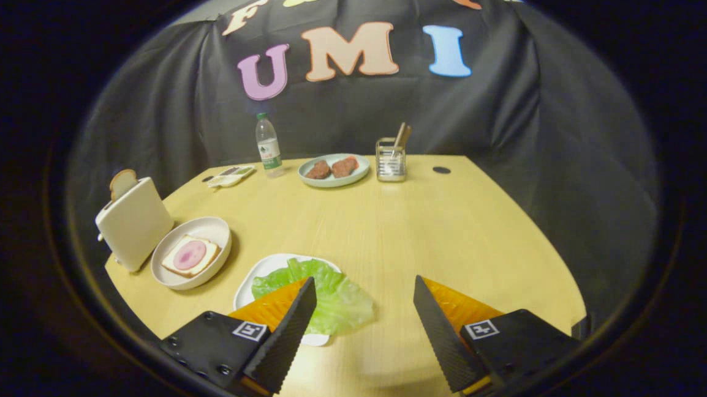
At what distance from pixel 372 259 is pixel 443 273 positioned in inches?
4.51

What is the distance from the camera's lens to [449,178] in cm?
51.7

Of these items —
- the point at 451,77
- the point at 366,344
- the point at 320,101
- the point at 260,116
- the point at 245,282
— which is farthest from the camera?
the point at 320,101

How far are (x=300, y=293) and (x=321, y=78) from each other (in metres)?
0.90

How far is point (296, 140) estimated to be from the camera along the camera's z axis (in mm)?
907

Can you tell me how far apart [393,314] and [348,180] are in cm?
38.0

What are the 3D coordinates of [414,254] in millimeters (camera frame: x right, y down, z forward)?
(97, 104, 303)

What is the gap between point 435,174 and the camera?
1.785 ft

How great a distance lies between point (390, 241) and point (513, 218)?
0.29 metres

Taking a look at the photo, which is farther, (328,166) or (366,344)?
(328,166)

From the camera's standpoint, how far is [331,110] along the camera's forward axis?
79.7cm

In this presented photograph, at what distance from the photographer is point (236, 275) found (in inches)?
11.12

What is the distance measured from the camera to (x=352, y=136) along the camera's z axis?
0.85 m

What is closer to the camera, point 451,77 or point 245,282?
point 245,282

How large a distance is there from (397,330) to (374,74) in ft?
2.98

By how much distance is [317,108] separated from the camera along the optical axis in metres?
0.80

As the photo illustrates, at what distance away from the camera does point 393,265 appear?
29.0 cm

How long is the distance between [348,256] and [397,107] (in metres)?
0.71

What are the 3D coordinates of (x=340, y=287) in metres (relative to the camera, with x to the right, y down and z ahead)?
(-0.018, 0.129, 0.233)

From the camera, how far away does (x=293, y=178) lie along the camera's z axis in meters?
0.61

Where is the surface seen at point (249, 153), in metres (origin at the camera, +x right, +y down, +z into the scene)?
(-0.571, -0.280, 0.972)

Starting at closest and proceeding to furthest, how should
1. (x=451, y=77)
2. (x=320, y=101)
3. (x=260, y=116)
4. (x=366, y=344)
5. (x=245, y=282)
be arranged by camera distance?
(x=366, y=344), (x=245, y=282), (x=260, y=116), (x=451, y=77), (x=320, y=101)

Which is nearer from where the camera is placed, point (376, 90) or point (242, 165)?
point (376, 90)
